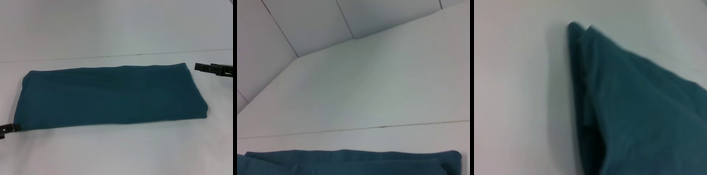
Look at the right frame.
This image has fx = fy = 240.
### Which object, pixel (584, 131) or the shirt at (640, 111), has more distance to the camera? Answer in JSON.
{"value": "shirt at (640, 111)"}

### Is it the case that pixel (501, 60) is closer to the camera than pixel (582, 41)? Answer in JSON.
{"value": true}

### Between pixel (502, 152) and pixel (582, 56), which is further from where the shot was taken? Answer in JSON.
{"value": "pixel (582, 56)"}

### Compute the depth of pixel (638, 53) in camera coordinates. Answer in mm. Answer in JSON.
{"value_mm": 457}

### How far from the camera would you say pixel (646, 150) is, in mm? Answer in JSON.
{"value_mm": 288}

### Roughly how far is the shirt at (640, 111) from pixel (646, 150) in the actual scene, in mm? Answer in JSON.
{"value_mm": 48}

